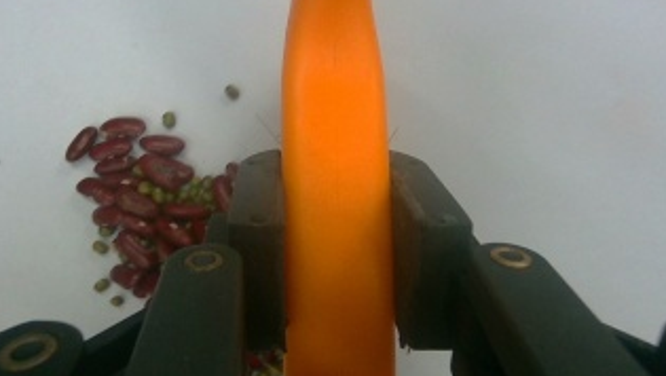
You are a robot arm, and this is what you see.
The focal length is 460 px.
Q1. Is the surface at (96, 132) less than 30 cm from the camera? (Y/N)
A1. Y

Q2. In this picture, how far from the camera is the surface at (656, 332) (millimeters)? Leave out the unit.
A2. 172

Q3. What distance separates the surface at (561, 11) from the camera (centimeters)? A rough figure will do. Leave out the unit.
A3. 19

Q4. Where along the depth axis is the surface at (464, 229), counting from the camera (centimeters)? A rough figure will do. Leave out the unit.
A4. 8

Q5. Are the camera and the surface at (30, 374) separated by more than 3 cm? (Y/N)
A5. Y

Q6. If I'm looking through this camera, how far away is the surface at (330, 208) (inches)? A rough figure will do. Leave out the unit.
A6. 3

